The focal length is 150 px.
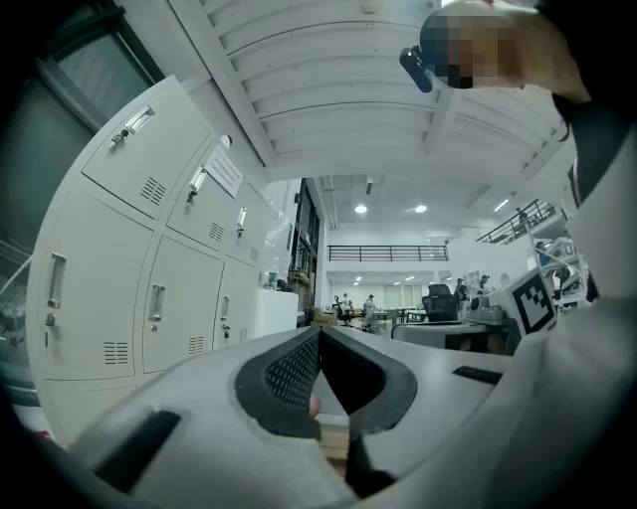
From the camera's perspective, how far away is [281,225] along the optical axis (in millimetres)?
1261

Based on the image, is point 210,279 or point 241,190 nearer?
point 210,279

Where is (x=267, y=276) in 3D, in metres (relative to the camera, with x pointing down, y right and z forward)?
(0.170, -0.347, 0.968)

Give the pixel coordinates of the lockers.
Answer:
(150, 299)

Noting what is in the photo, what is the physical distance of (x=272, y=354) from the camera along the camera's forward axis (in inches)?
2.66

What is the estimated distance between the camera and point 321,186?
4.76 meters

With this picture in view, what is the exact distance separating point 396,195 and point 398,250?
78.62 inches

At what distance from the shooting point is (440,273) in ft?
16.77

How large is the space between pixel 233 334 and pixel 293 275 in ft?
6.68

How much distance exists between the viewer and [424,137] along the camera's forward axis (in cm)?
121.9

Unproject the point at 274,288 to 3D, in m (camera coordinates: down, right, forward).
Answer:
(0.252, -0.304, 0.977)

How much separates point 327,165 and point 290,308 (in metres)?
1.52

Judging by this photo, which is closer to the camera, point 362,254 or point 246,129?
point 246,129

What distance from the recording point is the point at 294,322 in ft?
4.08

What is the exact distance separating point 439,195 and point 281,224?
16.583ft

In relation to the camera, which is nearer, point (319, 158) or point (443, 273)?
point (319, 158)

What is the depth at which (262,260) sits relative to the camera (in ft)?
3.00

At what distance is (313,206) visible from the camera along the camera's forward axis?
206.06 inches
